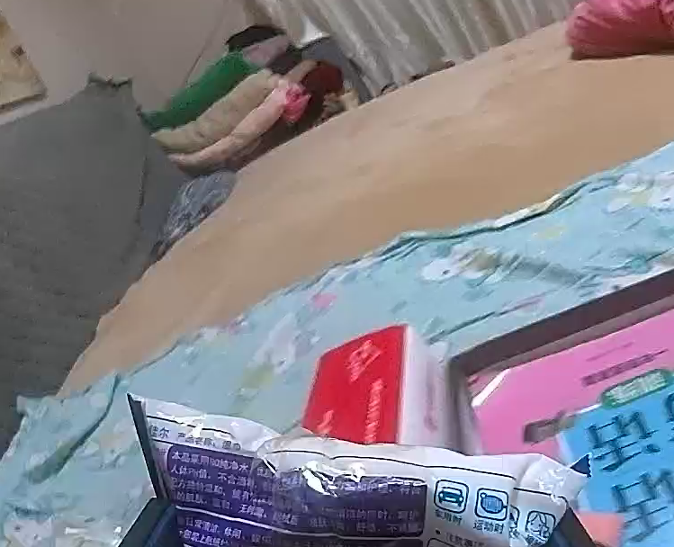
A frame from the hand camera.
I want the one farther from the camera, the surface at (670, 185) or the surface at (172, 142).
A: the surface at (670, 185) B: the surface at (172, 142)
B
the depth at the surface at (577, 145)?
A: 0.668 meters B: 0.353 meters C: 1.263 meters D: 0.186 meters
A
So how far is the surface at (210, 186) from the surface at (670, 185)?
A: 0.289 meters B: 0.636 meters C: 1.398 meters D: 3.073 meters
C
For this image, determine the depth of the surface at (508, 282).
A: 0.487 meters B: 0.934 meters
A
